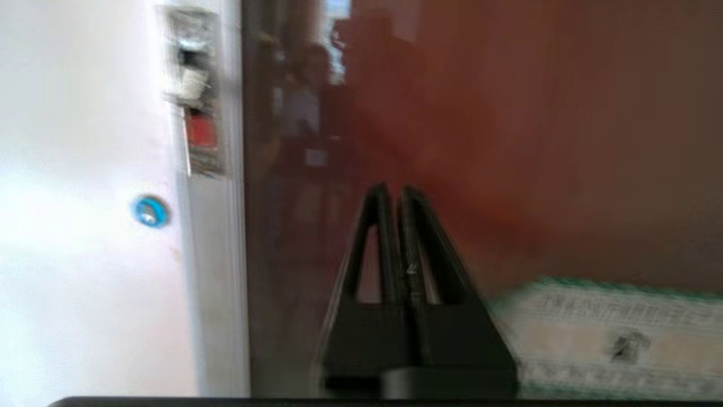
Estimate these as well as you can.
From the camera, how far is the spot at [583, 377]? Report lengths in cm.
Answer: 27.4 centimeters
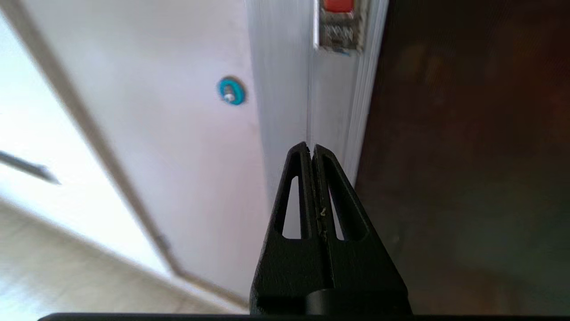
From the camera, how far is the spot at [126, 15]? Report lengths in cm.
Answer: 50.7 centimeters
